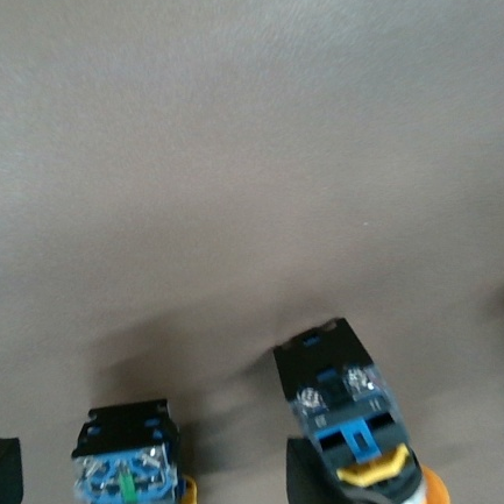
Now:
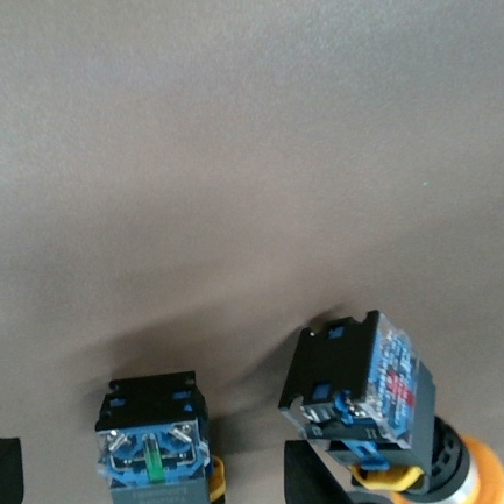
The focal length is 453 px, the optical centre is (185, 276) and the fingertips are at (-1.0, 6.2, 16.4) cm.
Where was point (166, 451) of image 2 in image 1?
[138, 476]
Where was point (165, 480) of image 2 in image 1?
[138, 502]
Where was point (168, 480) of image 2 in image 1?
[140, 502]
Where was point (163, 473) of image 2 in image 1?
[136, 495]
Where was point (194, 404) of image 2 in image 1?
[163, 431]
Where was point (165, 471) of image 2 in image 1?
[138, 494]
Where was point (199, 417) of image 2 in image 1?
[166, 443]
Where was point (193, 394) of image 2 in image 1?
[163, 421]
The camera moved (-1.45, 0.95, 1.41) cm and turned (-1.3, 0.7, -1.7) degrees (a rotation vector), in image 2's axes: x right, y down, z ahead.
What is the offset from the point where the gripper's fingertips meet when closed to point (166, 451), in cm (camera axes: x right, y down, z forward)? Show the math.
Match in image 1: (138, 476)
Lens distortion: small
Corrected for the turn = (138, 476) rotated by (1.3, -0.7, 1.7) degrees = (127, 463)
Disparity in x = 127 - 166 = -39 px
Pixels from centre = 127 - 185 = -58 px
Depth = (focal length * move right - pixels from centre * move ahead) / disparity = (453 * (-1.45) - (-58) * 1.41) / (-39) = (-656.85 - (-81.78)) / (-39) = -575.07 / (-39) = 14.7 cm
Right of the camera = (x - centre x) * depth / focal length = (166 - 185) * 14.7 / 453 = -0.6 cm
Down from the camera = (y - centre y) * depth / focal length = (451 - 276) * 14.7 / 453 = 5.7 cm
Offset = (right, down, depth) - fingertips = (-0.6, 5.7, 14.7) - (-1.0, 6.2, 16.4) = (0.4, -0.5, -1.7) cm
Between the fingers? yes
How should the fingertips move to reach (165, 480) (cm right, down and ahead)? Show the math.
Match in image 1: (138, 502)
Lens distortion: small
Corrected for the turn = (138, 502) rotated by (1.3, -0.7, 1.7) degrees = (126, 488)
Disparity in x = 126 - 165 = -39 px
Pixels from centre = 126 - 185 = -59 px
Depth = (focal length * move right - pixels from centre * move ahead) / disparity = (453 * (-1.45) - (-59) * 1.41) / (-39) = (-656.85 - (-83.19)) / (-39) = -573.66 / (-39) = 14.7 cm
Right of the camera = (x - centre x) * depth / focal length = (165 - 185) * 14.7 / 453 = -0.6 cm
Down from the camera = (y - centre y) * depth / focal length = (480 - 276) * 14.7 / 453 = 6.6 cm
Offset = (right, down, depth) - fingertips = (-0.6, 6.6, 14.7) - (-1.0, 6.2, 16.4) = (0.4, 0.4, -1.7) cm
Between the fingers? yes
